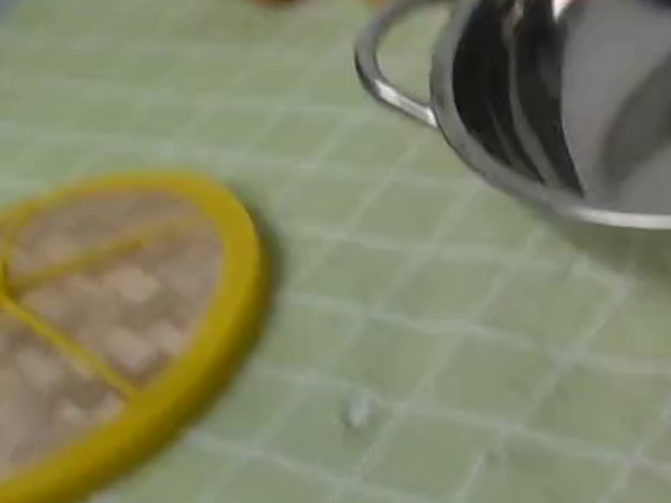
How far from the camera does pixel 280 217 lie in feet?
2.343

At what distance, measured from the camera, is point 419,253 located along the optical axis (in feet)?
2.144

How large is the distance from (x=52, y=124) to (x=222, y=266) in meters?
0.251

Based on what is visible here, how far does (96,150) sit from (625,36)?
301 mm

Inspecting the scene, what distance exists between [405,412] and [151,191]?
20.9 cm

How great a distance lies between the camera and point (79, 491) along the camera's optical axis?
1.984ft

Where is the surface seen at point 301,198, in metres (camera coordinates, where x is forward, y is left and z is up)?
(0.720, 0.016, 0.024)

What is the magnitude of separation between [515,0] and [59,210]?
0.242 metres

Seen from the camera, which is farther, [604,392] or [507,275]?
[507,275]

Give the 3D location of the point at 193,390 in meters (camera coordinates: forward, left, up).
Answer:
(0.617, 0.057, -0.055)

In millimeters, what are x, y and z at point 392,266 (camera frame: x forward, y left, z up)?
(653, -24, -7)

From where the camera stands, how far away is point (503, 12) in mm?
653

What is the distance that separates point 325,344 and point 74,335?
115 mm

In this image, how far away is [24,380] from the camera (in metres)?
0.657

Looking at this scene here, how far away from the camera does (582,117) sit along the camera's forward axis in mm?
644

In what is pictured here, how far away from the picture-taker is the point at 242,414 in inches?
24.20

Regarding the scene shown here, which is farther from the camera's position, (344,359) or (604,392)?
(344,359)

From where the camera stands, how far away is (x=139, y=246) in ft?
2.307

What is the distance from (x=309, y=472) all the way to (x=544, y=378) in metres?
0.093

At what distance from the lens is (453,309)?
614mm
